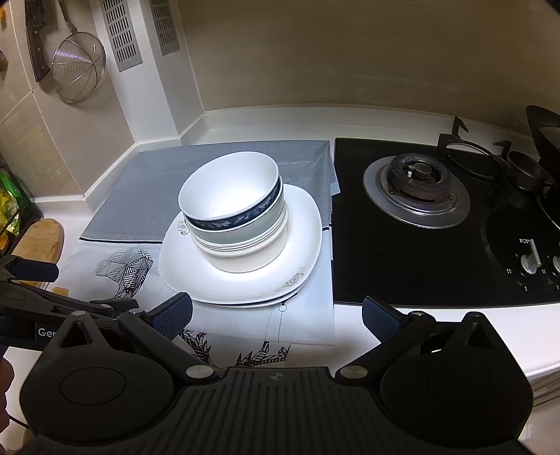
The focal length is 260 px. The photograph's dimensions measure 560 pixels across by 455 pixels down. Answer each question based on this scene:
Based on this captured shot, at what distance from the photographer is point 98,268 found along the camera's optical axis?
381 millimetres

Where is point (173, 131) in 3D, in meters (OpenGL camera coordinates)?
(-0.250, 0.250, -0.575)

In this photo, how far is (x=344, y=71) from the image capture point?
0.522 metres

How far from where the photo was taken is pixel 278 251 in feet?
1.039

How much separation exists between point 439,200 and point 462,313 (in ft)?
0.640

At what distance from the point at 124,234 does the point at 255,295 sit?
0.308m

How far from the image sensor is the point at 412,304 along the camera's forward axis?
27.1 centimetres

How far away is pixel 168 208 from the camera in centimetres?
46.7

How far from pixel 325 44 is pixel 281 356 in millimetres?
621

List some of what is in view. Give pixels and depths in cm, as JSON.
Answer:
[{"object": "stove", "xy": [438, 224], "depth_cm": 34.7}]

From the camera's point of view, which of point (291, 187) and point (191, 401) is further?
point (291, 187)

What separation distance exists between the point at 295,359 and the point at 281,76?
60.7cm

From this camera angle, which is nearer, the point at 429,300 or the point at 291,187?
the point at 429,300

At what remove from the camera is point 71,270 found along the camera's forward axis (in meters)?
0.384

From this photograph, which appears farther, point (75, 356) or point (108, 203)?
point (108, 203)

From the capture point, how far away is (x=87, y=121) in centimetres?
44.0

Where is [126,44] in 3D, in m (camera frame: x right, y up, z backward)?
(-0.339, 0.428, -0.406)

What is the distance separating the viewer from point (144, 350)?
6.8cm
